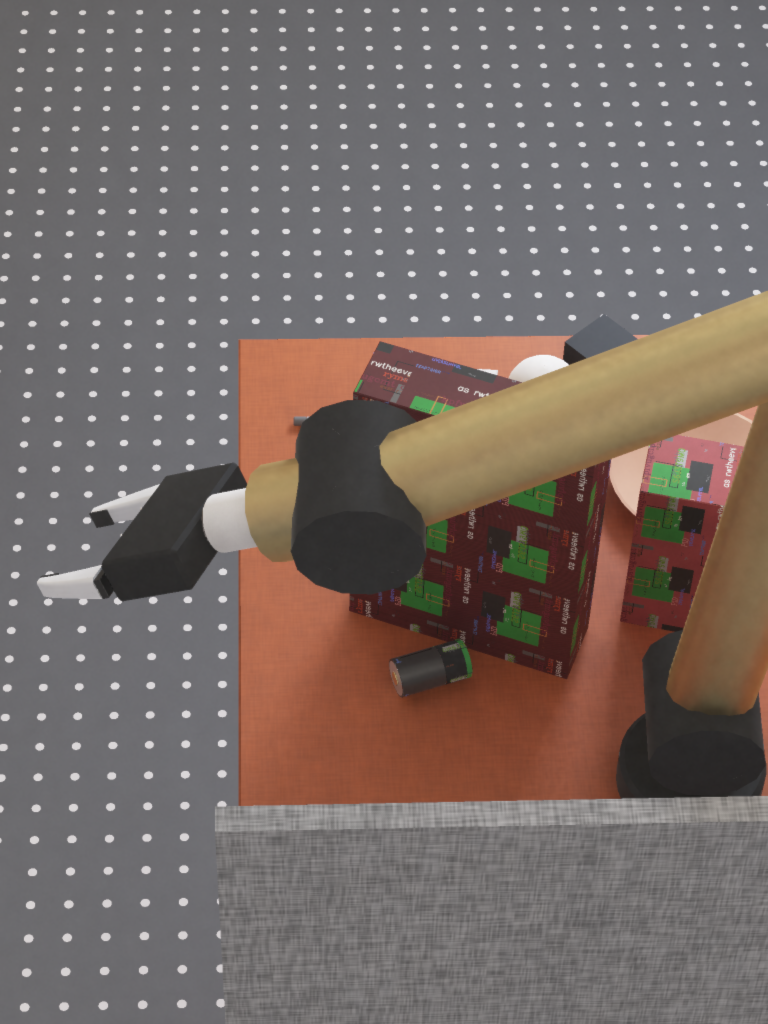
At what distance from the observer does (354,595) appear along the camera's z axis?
214.9 cm

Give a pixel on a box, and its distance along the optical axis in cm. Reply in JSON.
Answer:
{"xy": [675, 527], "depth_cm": 205.9}

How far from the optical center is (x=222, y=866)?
1.761 meters

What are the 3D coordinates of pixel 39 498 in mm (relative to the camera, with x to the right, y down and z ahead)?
(-448, -18, 3359)

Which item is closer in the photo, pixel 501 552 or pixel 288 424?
pixel 501 552

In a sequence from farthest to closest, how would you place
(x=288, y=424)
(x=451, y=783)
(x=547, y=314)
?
1. (x=547, y=314)
2. (x=288, y=424)
3. (x=451, y=783)

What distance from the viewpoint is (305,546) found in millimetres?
1690

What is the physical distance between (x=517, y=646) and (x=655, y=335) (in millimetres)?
511

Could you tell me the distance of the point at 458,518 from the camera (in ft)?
6.636

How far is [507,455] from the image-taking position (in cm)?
166.9

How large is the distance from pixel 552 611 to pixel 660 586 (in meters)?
0.108

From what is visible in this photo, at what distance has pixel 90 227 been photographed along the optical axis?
3.679 m

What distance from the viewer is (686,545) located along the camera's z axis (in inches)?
81.61

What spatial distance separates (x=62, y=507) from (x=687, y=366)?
1.819m

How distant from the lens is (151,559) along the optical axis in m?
1.743

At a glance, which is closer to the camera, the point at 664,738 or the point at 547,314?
the point at 664,738

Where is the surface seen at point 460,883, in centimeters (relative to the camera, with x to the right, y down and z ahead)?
(5.3, 25.8, 179.0)

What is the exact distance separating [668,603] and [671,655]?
161 millimetres
